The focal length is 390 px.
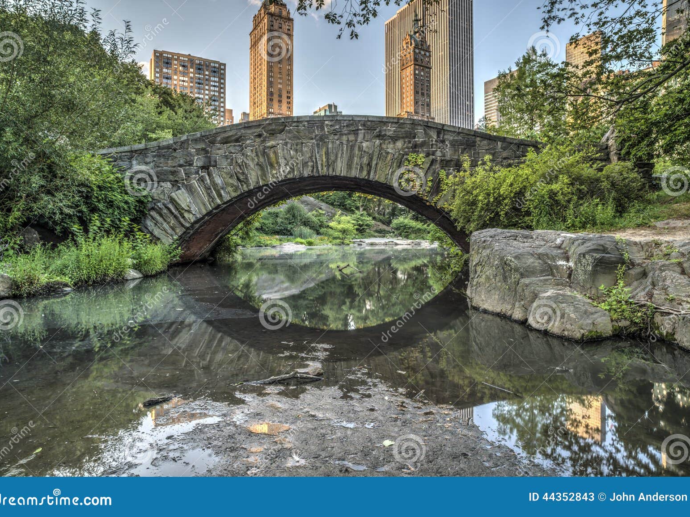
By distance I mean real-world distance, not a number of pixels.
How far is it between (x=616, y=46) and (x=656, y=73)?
74cm

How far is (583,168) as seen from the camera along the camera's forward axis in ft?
23.9

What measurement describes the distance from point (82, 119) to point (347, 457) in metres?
9.23

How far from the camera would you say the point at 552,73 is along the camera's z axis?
6.73 meters

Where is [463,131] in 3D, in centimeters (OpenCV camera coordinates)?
(266, -288, 879)

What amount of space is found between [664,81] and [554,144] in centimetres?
183

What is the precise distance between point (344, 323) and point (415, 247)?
2248cm

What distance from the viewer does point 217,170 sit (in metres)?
9.22

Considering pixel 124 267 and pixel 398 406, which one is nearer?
pixel 398 406

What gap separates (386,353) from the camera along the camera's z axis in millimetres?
3495

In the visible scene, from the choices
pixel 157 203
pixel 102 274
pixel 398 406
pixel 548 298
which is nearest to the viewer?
pixel 398 406

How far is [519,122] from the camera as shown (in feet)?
62.1

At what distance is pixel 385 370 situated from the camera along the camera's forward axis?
9.91 ft

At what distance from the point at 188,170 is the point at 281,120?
8.49 ft

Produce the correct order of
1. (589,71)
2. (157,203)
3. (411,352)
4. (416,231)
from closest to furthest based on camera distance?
(411,352), (589,71), (157,203), (416,231)

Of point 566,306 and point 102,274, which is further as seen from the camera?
point 102,274

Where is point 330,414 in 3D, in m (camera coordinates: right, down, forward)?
(-0.08, 0.88, 2.20)

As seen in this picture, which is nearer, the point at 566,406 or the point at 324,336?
the point at 566,406

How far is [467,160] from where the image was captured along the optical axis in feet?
28.3

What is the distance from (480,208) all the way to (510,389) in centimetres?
542

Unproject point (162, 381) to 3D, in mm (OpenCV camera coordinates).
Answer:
(-1279, 867, 2724)

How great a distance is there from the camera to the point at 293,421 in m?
2.10

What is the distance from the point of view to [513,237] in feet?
18.1
